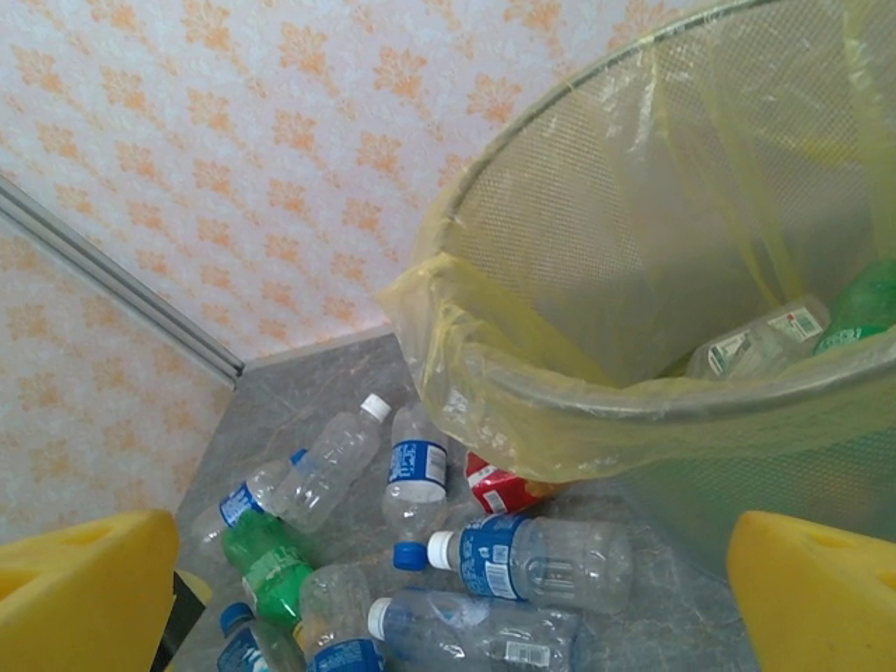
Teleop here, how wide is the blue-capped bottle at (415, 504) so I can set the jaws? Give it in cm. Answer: 5.4 cm.
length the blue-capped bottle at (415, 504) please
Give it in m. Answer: 0.155 m.
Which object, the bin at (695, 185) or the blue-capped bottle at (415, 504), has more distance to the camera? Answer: The blue-capped bottle.
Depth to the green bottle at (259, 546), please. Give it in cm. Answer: 55.2 cm.
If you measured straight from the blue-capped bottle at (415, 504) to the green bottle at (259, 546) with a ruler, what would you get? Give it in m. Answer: 0.178 m.
